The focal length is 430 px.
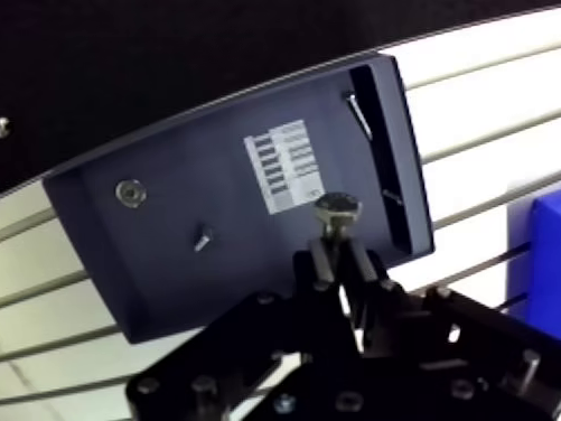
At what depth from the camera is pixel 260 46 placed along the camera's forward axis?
1063 mm

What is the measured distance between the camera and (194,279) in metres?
0.277

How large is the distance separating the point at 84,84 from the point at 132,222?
1024mm

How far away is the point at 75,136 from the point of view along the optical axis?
1.150 m

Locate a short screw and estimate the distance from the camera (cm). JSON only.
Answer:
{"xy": [202, 237], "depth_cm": 26.2}

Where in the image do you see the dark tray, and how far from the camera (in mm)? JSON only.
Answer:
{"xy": [179, 146], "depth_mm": 244}

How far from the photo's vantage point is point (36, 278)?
10.82 inches

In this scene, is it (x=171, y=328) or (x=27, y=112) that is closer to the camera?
(x=171, y=328)

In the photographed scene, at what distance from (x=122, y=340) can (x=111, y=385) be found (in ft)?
0.186

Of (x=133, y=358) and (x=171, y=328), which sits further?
(x=133, y=358)

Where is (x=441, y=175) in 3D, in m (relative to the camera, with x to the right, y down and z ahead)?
(0.107, -0.023, 0.271)

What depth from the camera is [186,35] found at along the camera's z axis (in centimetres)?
106.2

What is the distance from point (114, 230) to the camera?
259mm

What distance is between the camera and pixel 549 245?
0.272 meters

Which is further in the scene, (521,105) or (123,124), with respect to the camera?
(123,124)

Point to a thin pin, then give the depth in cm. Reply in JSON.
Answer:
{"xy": [360, 111], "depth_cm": 24.2}

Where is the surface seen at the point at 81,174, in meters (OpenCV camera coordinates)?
(-0.122, -0.023, 0.244)

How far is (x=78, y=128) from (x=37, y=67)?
0.754 ft

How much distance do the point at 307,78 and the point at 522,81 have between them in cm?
15.7

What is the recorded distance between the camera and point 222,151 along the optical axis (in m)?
0.247
